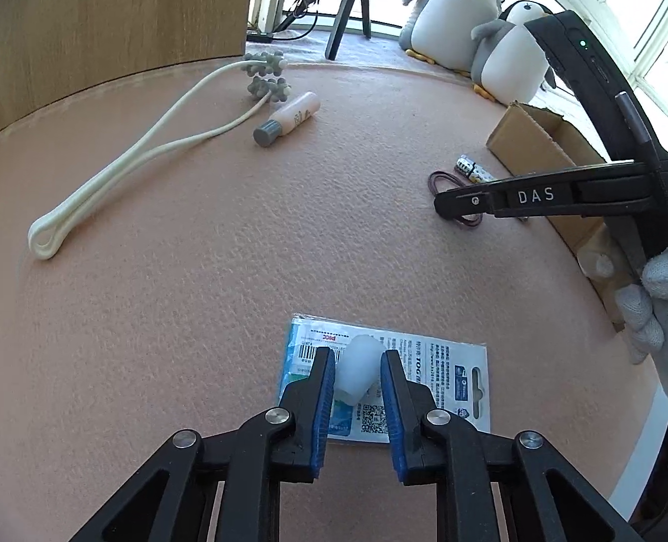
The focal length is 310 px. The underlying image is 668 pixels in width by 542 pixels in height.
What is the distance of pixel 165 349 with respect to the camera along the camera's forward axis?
0.127 meters

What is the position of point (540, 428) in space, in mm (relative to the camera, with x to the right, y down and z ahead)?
(125, 98, 139)

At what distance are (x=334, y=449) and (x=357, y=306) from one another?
0.241ft

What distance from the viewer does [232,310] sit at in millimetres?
145

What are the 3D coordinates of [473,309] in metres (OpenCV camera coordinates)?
(0.086, 0.024, 0.175)

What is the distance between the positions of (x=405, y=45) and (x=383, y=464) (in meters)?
0.604

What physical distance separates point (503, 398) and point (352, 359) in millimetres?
97

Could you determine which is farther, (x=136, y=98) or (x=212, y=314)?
(x=136, y=98)

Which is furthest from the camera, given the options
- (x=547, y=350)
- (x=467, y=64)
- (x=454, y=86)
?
(x=467, y=64)

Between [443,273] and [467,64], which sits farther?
[467,64]

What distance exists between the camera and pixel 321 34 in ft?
1.337

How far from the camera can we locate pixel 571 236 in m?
0.232

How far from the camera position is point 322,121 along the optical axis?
0.806 feet

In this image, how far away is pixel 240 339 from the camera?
0.138 m

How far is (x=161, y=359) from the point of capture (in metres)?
0.124

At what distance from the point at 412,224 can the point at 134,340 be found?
181 mm

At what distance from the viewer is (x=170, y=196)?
0.172m

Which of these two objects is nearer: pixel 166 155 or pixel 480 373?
pixel 480 373

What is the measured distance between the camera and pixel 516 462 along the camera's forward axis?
0.183ft

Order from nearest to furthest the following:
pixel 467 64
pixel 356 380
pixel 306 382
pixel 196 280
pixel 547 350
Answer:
pixel 306 382
pixel 356 380
pixel 196 280
pixel 547 350
pixel 467 64

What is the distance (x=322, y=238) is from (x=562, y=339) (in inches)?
7.43

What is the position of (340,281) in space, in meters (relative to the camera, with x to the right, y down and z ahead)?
(0.004, 0.006, 0.166)

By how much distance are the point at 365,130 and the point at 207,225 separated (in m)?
0.163
